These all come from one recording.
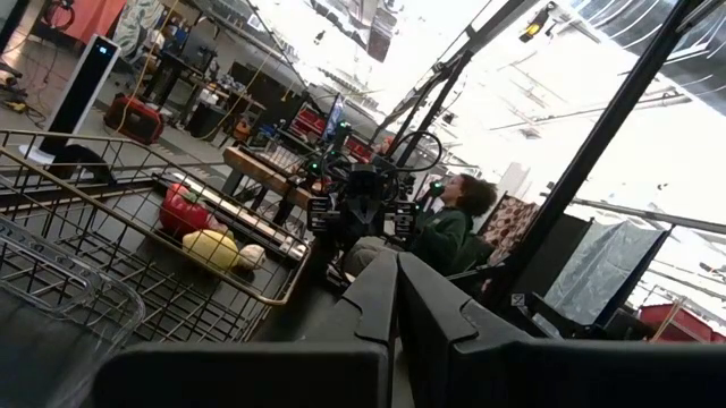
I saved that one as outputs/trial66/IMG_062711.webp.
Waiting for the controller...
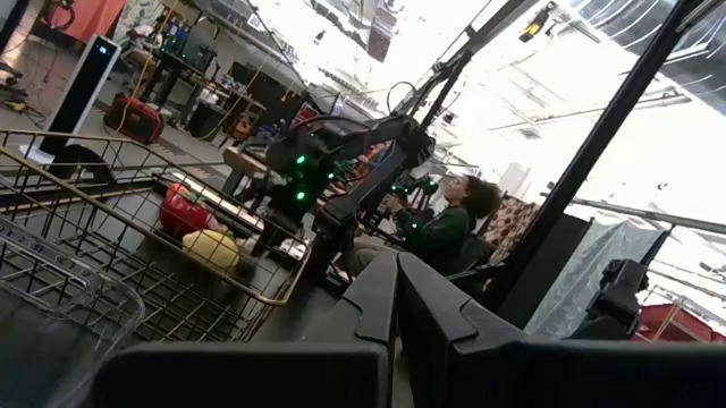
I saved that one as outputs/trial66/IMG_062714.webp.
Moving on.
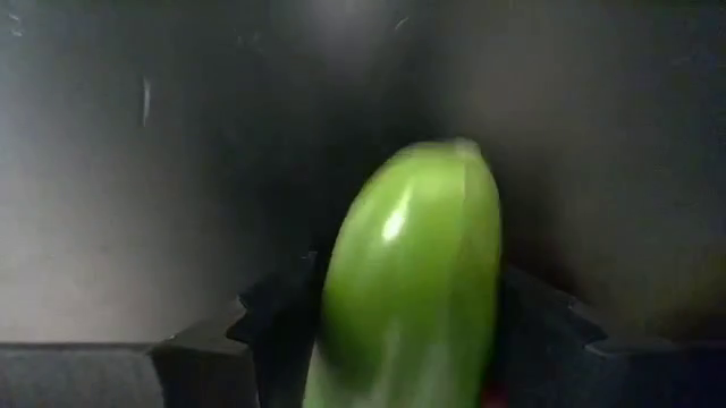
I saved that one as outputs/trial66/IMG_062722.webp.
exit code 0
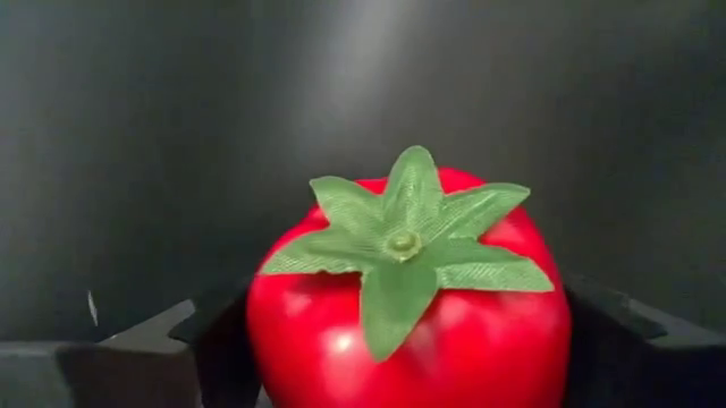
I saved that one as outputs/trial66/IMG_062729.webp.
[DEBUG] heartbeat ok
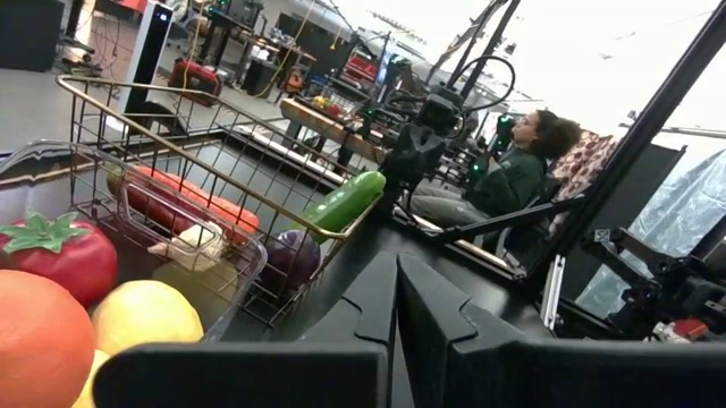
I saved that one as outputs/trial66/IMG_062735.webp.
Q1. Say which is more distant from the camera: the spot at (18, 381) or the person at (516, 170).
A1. the person at (516, 170)

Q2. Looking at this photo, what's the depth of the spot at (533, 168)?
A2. 6.5 ft

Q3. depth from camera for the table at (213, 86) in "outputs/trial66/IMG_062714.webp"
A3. 15.4 ft

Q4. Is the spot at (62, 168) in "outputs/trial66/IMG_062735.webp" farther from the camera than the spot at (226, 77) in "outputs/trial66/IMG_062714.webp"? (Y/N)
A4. N

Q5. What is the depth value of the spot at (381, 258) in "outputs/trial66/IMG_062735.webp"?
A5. 0.3 ft

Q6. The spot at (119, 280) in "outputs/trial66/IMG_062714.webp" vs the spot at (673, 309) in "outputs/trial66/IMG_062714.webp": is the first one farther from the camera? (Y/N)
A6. N

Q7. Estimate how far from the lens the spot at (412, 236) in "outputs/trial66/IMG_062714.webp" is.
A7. 6.3 ft

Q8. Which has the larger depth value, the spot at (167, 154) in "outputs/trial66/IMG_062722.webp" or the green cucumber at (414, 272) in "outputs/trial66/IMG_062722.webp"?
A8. the spot at (167, 154) in "outputs/trial66/IMG_062722.webp"

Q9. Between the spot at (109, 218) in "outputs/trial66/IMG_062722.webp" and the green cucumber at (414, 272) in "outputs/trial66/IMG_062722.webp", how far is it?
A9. 0.3 ft

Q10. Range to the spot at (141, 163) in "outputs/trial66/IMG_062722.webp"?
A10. 0.4 ft

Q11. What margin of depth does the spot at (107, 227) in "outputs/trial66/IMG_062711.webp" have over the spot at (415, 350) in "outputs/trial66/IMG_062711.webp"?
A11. 1.4 ft

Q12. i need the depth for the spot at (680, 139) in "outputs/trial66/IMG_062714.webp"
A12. 10.5 ft

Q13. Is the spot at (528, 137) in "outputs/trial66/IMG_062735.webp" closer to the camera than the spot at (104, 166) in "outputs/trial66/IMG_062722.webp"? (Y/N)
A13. N

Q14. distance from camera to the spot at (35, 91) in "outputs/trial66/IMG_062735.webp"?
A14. 8.2 ft

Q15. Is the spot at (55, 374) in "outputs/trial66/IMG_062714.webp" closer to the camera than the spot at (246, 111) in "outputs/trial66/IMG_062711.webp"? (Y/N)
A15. Y

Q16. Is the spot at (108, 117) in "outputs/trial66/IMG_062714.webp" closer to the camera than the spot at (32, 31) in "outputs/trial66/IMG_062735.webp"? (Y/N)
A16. N

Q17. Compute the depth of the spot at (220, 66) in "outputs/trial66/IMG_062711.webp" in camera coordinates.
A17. 15.8 ft

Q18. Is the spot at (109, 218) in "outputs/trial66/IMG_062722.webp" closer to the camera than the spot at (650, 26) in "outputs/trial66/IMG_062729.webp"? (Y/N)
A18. Y

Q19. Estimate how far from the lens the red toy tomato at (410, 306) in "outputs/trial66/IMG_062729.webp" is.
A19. 0.2 ft

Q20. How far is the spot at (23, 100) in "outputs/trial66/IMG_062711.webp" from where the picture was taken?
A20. 9.9 ft

